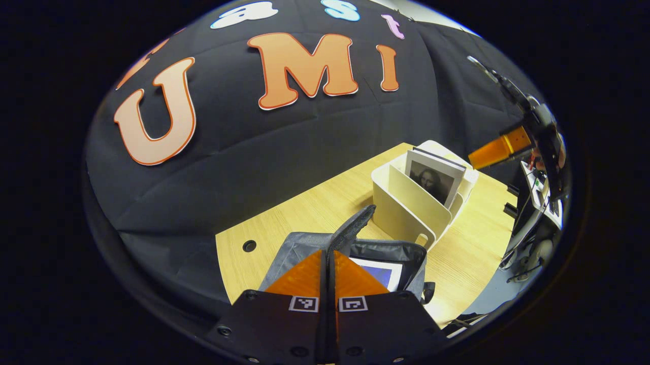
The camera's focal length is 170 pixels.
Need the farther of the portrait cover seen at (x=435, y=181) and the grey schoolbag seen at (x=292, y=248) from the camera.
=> the grey schoolbag
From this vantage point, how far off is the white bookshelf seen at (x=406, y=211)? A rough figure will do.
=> 336 mm
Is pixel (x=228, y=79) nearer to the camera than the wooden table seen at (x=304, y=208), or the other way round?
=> pixel (x=228, y=79)
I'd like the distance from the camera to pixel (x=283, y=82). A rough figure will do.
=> 367 mm
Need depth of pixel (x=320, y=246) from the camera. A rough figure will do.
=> 443 mm
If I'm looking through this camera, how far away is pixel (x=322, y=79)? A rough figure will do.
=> 429 mm
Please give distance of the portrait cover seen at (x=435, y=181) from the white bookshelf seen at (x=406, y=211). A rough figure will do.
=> 135 mm
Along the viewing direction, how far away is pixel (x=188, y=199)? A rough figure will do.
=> 401 mm
